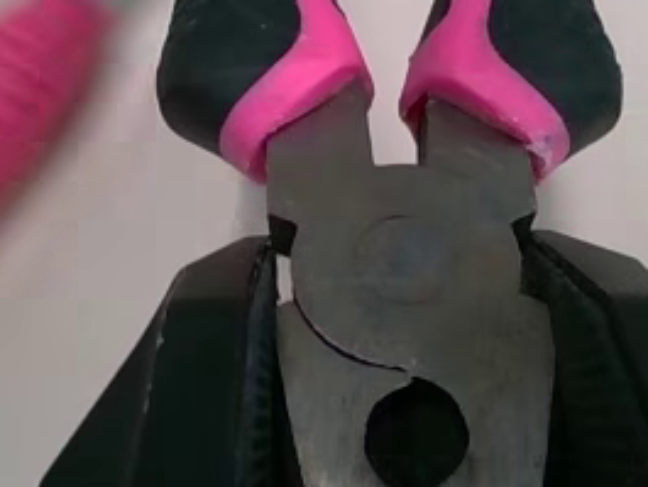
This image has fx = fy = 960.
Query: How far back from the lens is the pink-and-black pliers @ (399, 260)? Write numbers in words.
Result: eighty-five millimetres
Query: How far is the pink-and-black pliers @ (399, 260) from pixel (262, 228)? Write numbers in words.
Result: fifty-seven millimetres
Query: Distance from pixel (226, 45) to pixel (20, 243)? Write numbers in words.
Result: fifty-seven millimetres
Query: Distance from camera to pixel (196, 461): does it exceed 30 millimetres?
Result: yep
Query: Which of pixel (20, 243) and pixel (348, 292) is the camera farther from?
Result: pixel (20, 243)
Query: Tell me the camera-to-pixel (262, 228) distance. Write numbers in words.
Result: one hundred forty millimetres
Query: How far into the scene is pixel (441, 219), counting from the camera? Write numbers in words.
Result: eighty-eight millimetres
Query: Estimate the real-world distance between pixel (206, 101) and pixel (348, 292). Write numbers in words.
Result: twenty-six millimetres
